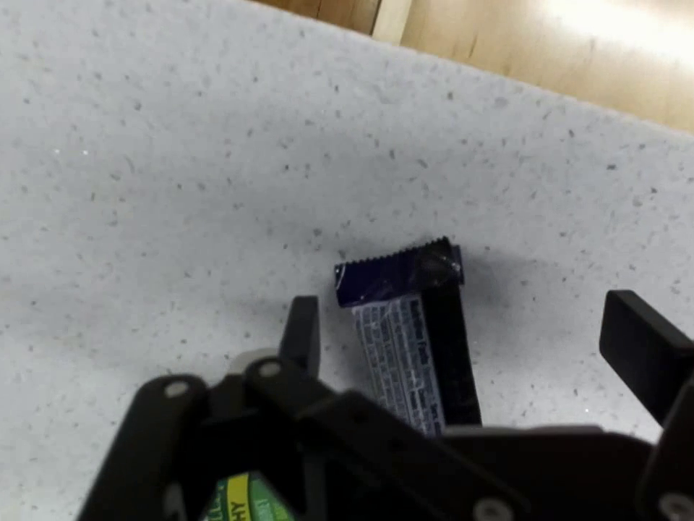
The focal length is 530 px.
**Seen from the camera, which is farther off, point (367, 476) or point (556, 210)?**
Of the two, point (367, 476) and point (556, 210), the farther is point (556, 210).

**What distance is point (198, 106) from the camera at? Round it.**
Point (198, 106) is at a depth of 18 cm.

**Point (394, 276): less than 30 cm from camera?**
Yes

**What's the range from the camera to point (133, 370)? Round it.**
Point (133, 370) is at a depth of 21 cm.

